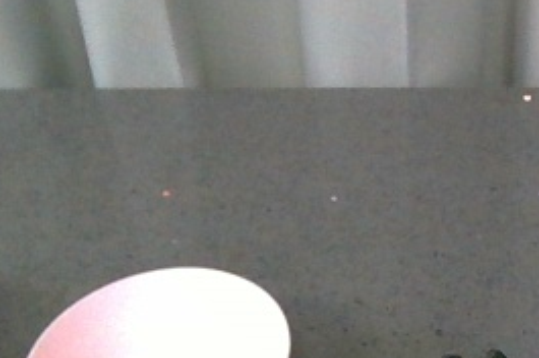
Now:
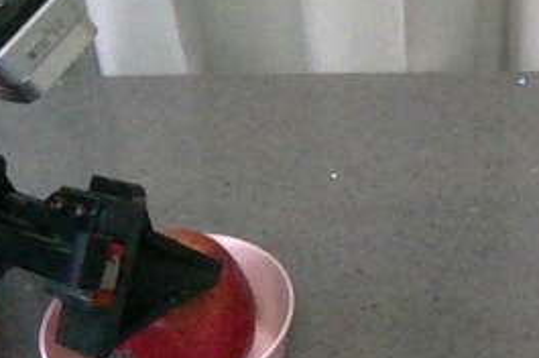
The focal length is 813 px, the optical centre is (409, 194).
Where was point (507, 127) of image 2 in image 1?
[513, 146]
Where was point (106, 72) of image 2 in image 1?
[99, 84]
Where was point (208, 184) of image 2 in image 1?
[203, 205]
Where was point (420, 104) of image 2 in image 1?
[422, 121]
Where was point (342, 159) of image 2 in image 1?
[342, 180]
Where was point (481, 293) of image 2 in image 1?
[486, 328]
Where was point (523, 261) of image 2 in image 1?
[530, 292]
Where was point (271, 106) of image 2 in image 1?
[269, 122]
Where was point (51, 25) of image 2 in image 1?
moved
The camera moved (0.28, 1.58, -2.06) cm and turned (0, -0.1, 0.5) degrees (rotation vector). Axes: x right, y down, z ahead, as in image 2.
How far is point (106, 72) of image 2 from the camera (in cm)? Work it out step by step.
Same point in image 1: (99, 84)
Lens distortion: small
Corrected for the turn = (99, 84) rotated by (0, 0.1, -0.5) degrees = (100, 87)
Shift in y = 87 - 72 = 15 px
Pixels from centre = 87 - 194 = -107 px
Depth = (focal length * move down - pixels from centre * move ahead) / shift = (813 * 1.58 - (-107) * (-2.06)) / 15 = (1284.54 - 220.42) / 15 = 1064.12 / 15 = 70.9 cm
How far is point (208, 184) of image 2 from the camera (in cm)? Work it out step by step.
Same point in image 1: (203, 205)
Lens distortion: small
Corrected for the turn = (203, 205) rotated by (0, 0.1, -0.5) degrees = (205, 207)
Shift in y = 207 - 184 = 23 px
Pixels from centre = 207 - 194 = 13 px
Depth = (focal length * move down - pixels from centre * move ahead) / shift = (813 * 1.58 - 13 * (-2.06)) / 23 = (1284.54 - (-26.78)) / 23 = 1311.32 / 23 = 57.0 cm
